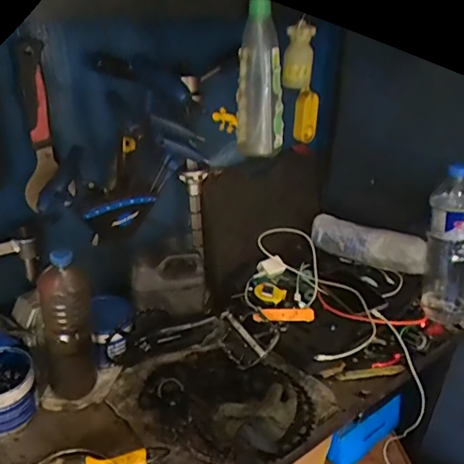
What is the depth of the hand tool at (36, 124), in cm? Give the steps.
Edges: (28, 38), (37, 212)
Real span across the view ≈ 25.0 cm
Apparent span = √((37 - 28)² + (212 - 38)²) = 174 px
Focal length ≈ 480 px
Depth = focal length × real span / apparent span = 480 × 25.0 / 174 = 69.0 cm
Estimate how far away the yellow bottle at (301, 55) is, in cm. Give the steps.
Edges: (302, 19), (295, 89)
Real span across the view ≈ 9.9 cm
Apparent span = √((302 - 295)² + (89 - 19)²) = 70 px
Depth = focal length × real span / apparent span = 480 × 9.9 / 70 = 67.9 cm
